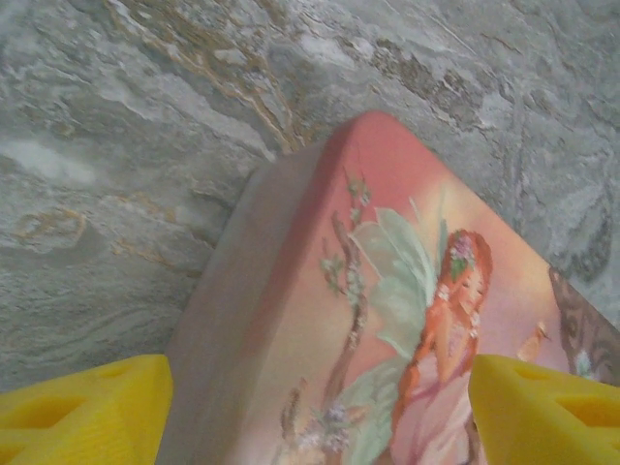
The camera sees the surface at (400,296) at a depth of thirteen centimetres.
The range from the camera to the surface at (78,203) is fifteen centimetres.
Straight-line distance, the surface at (124,277) to the surface at (43,378): five centimetres.
The additional distance from the camera to the surface at (103,80), beyond the surface at (325,244), is four centimetres.
The surface at (490,175) is at a depth of thirty-two centimetres.
